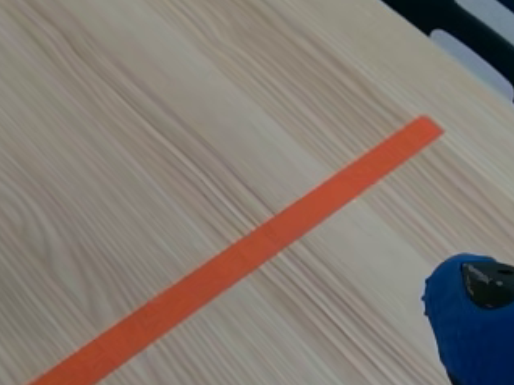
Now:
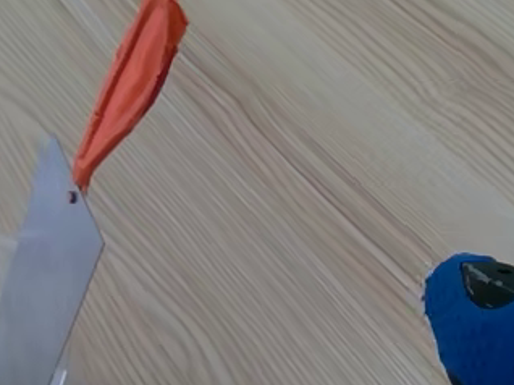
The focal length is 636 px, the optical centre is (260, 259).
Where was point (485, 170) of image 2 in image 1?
[252, 92]
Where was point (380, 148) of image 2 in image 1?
[175, 74]
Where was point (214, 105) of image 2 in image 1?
[44, 37]
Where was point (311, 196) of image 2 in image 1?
[121, 106]
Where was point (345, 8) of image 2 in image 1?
out of view
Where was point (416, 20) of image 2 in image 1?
out of view
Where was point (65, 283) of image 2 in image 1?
out of view
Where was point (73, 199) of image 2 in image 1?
out of view
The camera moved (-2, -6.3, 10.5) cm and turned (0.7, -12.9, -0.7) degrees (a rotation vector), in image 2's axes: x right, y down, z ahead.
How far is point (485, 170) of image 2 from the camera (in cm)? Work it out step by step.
In image 1: (252, 92)
Lens distortion: small
Without the rotation = (252, 92) rotated by (-0.7, 12.9, 0.7) degrees = (399, 97)
Shift in x = 399 - 485 = -86 px
Pixels from centre = 399 - 260 = 139 px
Depth = (focal length * move right - pixels from centre * move ahead) / shift = (636 * (-2) - 139 * 10.5) / (-86) = (-1272 - 1459.5) / (-86) = -2731.5 / (-86) = 31.8 cm
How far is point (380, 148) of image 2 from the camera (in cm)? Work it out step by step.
In image 1: (175, 74)
Lens distortion: small
Without the rotation = (175, 74) rotated by (-0.7, 12.9, 0.7) degrees = (321, 83)
Shift in y = 83 - 148 = -65 px
Pixels from centre = 83 - 259 = -176 px
Depth = (focal length * move down - pixels from centre * move ahead) / shift = (636 * (-6.3) - (-176) * 10.5) / (-65) = (-4006.8 - (-1848)) / (-65) = -2158.8 / (-65) = 33.2 cm
